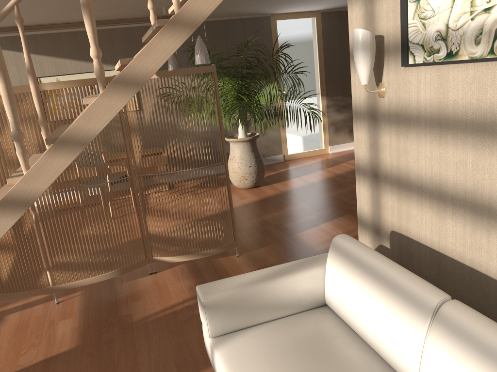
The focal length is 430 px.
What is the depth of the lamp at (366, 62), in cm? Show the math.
Edge pixels: (362, 29), (379, 97)
Physical span ≈ 35.4 cm
Apparent span = √((379 - 362)² + (97 - 29)²) = 70 px
Distance from the camera = focal length × physical span / apparent span = 430 × 35.4 / 70 = 217.5 cm
